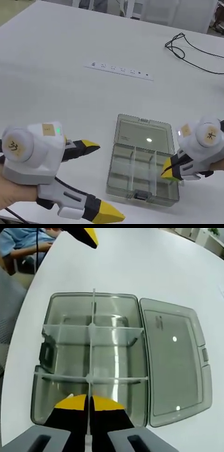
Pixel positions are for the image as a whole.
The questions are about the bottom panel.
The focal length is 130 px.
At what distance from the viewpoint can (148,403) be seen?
117mm

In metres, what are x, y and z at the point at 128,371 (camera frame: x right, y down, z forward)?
(0.023, 0.041, 0.168)

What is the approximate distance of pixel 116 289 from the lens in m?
0.23

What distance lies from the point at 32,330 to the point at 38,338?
0.81 inches

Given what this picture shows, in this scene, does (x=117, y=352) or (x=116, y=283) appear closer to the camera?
(x=117, y=352)

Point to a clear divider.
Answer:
(92,332)

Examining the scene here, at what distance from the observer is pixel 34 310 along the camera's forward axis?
18.9cm

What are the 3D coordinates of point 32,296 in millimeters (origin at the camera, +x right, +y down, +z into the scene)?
(-147, -84, 202)

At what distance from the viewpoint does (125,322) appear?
0.638 ft

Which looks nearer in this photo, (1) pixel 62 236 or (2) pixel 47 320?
(2) pixel 47 320

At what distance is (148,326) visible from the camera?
0.550 ft

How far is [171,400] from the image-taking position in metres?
0.14

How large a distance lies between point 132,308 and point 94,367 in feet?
0.31

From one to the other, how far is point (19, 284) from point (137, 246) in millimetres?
351

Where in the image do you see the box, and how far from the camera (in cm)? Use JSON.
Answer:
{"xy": [76, 296], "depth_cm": 15.6}

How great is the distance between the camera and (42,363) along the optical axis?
119mm

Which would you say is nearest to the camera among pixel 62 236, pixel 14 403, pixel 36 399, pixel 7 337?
pixel 36 399

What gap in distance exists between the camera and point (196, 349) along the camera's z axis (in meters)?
0.17

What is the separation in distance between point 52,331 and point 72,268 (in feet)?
0.60
